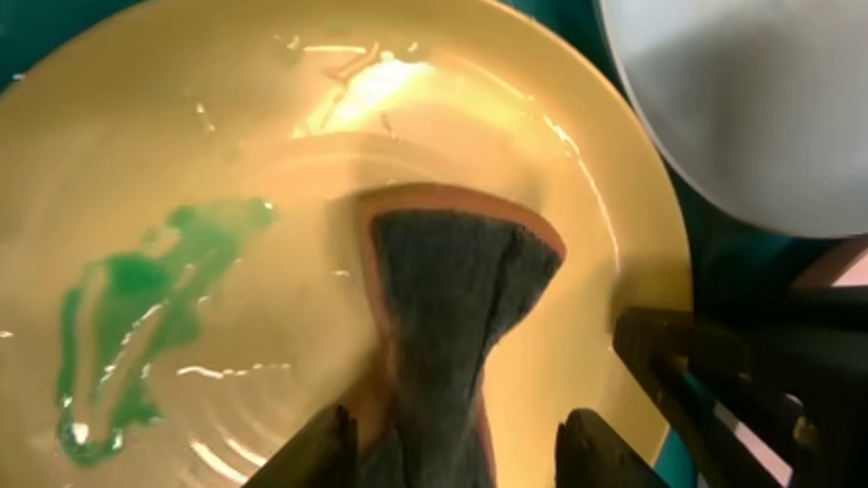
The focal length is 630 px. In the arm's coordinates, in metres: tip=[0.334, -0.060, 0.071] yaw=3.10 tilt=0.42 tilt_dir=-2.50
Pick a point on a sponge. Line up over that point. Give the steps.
Sponge: at (442, 320)
Where the gripper would land: (381, 319)
Gap right in the picture ≈ 0.012 m
Gap up in the picture ≈ 0.000 m
Picture right, in the arm's axes = (cos(yaw), sin(yaw)) = (cos(3.10), sin(3.10)) = (-0.999, 0.042)
Picture up, in the arm's axes = (-sin(yaw), cos(yaw)) = (-0.042, -0.999)
Move = gap right × picture right + gap up × picture up = 0.012 × (-0.999, 0.042) + 0.000 × (-0.042, -0.999) = (-0.012, 0.001) m
New position = tip + move = (0.334, -0.060) + (-0.012, 0.001) = (0.322, -0.059) m
Length of the move = √((-0.012)² + 0.001²) = 0.012 m
Already lined up (within 0.02 m)? 0.012 < 0.02, so yes
